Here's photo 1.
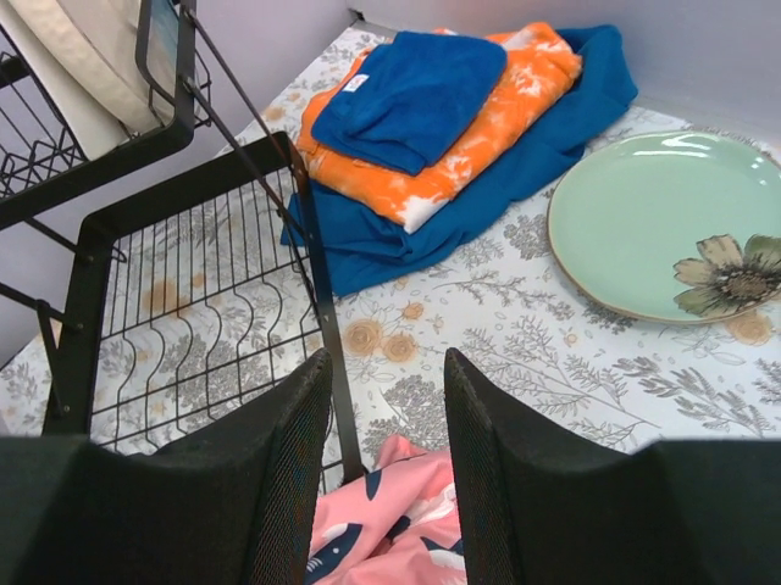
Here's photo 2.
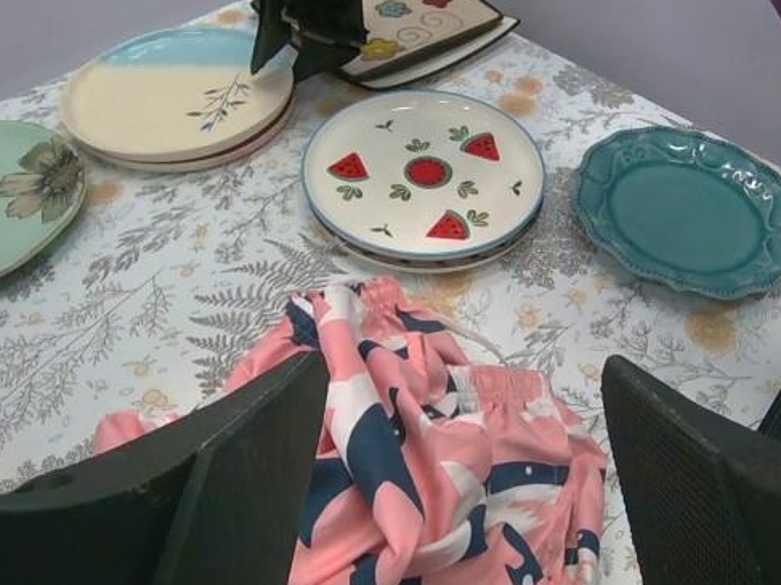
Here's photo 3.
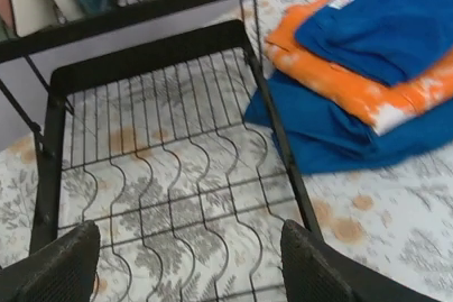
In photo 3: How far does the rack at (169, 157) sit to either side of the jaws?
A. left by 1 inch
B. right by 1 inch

A.

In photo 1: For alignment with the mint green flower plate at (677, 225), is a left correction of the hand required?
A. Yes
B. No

B.

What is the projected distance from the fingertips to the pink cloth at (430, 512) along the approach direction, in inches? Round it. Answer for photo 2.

1 inch.

